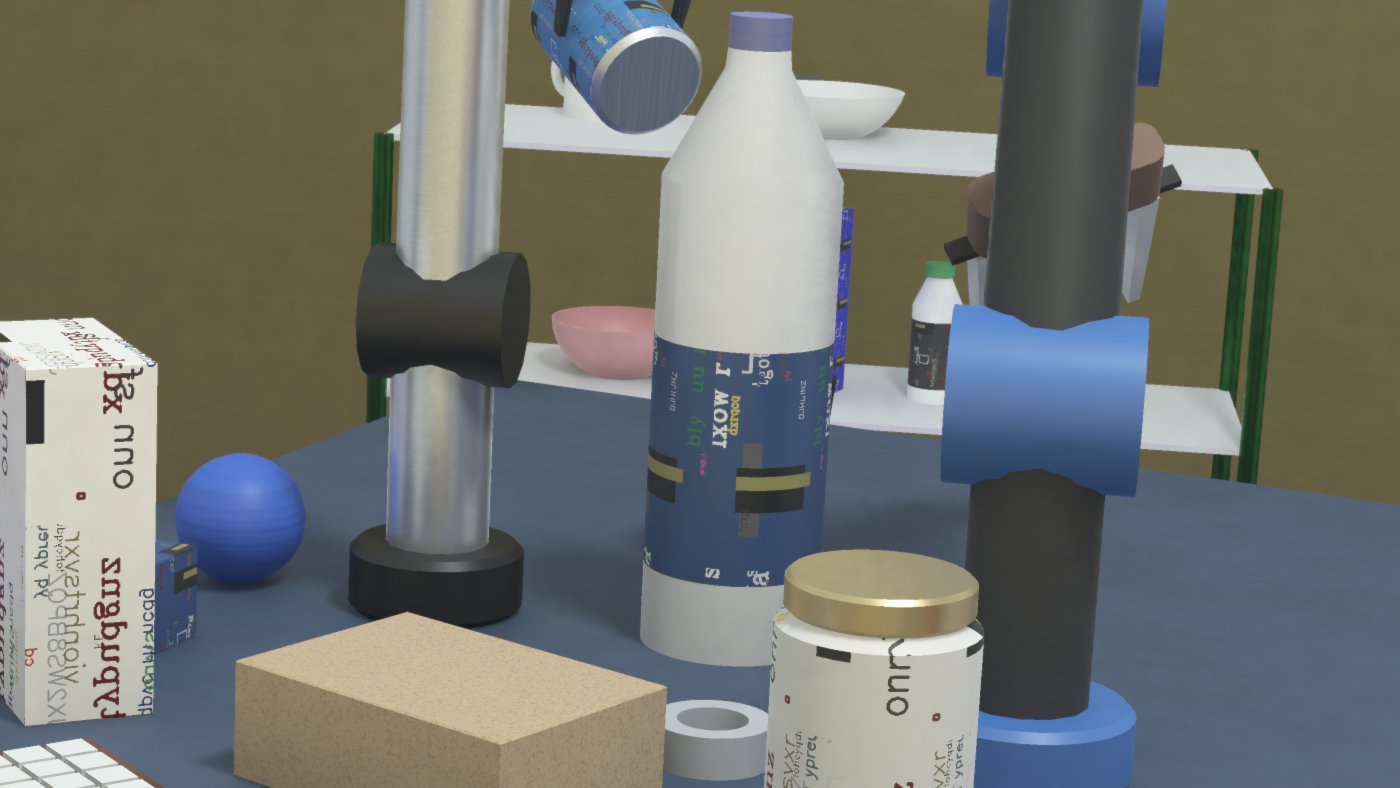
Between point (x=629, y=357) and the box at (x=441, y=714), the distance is one hundred ninety-six centimetres.
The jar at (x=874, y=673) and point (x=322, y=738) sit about twenty-six centimetres from each other.
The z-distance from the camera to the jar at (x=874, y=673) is one hundred sixteen centimetres.
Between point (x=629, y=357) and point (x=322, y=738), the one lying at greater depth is point (x=629, y=357).
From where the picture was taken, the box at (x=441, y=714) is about one hundred twenty-five centimetres away.
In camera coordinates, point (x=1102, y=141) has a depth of one hundred thirty-four centimetres.
